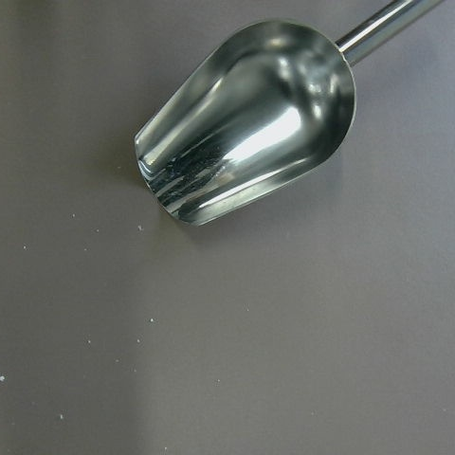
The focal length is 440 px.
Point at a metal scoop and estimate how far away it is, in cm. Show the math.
Position in the image: (262, 113)
Endpoints: (234, 35), (340, 141)
Span in the image = sqrt((340 - 234)^2 + (141 - 35)^2) = 150 px
Real span ≈ 9.2 cm
Depth = focal length * real span / span in the image = 440 * 9.2 / 150 = 27.0 cm
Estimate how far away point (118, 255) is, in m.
0.294
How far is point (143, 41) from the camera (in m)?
0.299
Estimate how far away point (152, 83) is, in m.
0.299
